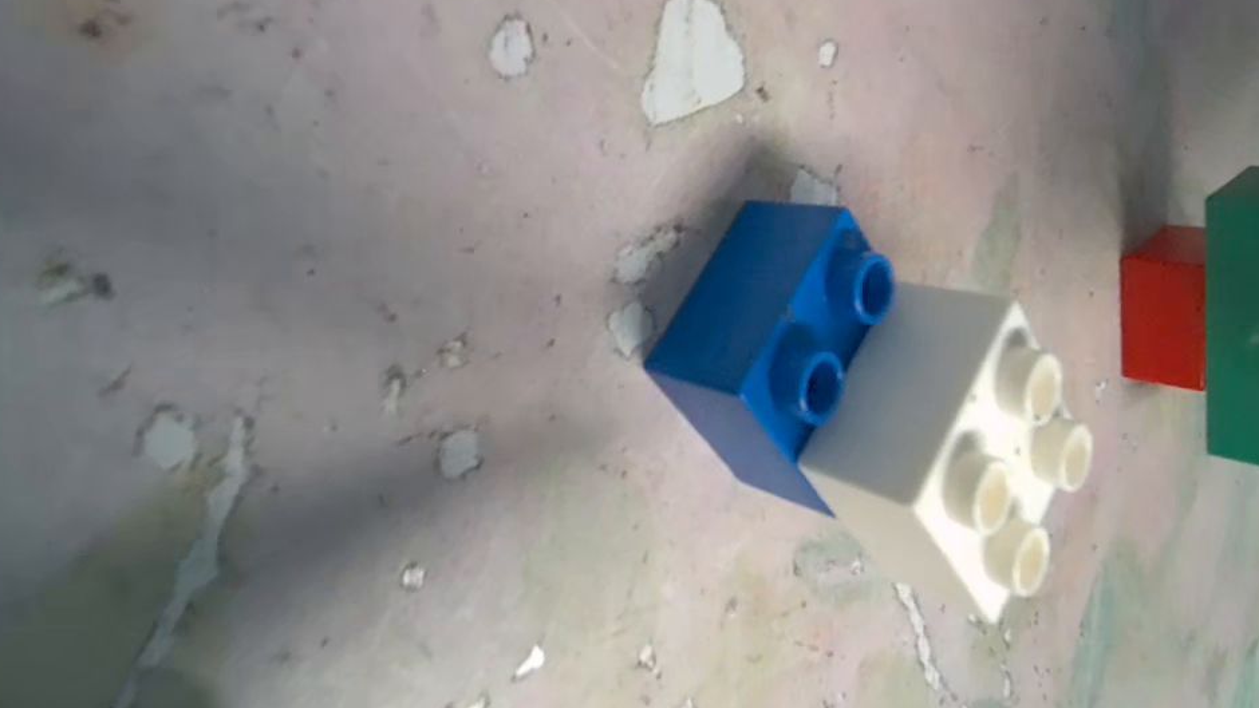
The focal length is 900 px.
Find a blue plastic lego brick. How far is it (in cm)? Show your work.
Pixel: (793, 295)
Endpoints: (729, 466), (807, 204)
Apparent span = √((807 - 729)² + (466 - 204)²) = 273 px
True span ≈ 3.8 cm
Depth = focal length × true span / apparent span = 900 × 3.8 / 273 = 12.5 cm
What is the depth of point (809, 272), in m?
0.12
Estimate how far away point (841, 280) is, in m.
0.12
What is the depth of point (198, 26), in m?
0.09
